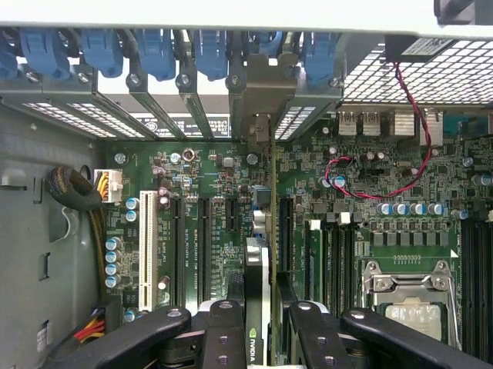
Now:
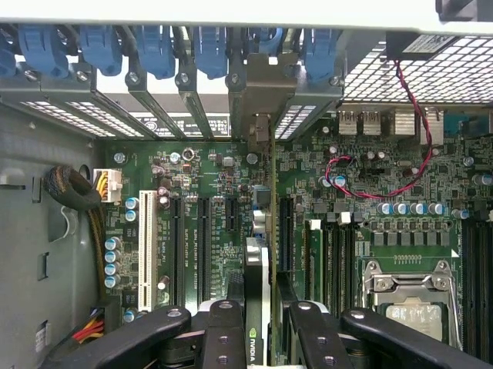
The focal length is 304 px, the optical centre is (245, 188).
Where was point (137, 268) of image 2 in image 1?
[138, 268]
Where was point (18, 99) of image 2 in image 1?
[19, 101]
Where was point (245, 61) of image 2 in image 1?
[245, 63]
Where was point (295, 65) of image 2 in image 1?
[295, 67]
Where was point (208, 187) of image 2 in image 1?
[208, 187]
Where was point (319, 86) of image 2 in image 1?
[318, 87]
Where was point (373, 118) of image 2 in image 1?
[372, 119]
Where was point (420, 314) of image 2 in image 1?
[419, 313]
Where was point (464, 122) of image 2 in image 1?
[463, 123]
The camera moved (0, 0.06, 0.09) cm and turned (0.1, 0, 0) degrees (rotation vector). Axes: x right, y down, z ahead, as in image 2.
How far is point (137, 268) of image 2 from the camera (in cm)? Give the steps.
Match in image 1: (138, 268)
Lens distortion: small
With the camera's turn undone = (138, 268) rotated by (-0.1, 0, 0) degrees = (138, 269)
Parallax in x = 138 − 137 = 1 px, too small to triangulate
Depth by eye ≈ 22.5 cm
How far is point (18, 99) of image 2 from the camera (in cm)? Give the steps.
Match in image 1: (19, 101)
Lens distortion: small
With the camera's turn undone = (19, 101) rotated by (-0.1, 0, 0) degrees = (19, 102)
Parallax in y = 102 − 99 = 3 px, too small to triangulate
Depth by eye ≈ 12.9 cm
